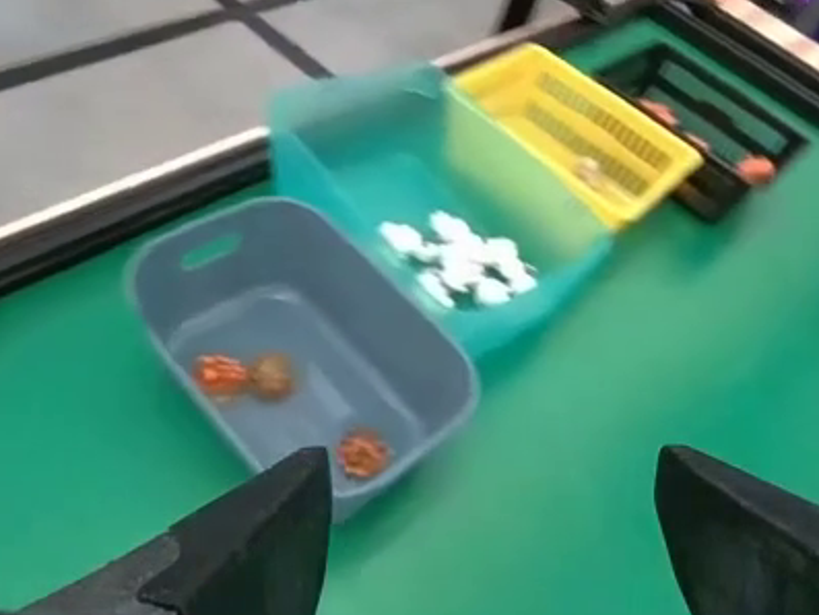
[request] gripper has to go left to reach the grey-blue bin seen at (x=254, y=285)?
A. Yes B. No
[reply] A
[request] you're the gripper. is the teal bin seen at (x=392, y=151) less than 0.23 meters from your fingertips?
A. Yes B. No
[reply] B
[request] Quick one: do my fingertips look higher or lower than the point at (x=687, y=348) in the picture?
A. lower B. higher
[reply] A
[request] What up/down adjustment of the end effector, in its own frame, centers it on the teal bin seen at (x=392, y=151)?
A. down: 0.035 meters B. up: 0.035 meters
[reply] B
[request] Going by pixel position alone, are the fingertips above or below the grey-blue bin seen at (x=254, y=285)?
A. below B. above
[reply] A
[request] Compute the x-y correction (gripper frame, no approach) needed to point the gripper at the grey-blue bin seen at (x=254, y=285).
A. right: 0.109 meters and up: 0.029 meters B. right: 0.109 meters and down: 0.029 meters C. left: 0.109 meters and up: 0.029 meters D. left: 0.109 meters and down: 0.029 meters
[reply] D
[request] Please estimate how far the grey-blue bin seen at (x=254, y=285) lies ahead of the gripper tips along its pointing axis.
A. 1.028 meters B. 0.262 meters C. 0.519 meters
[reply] B
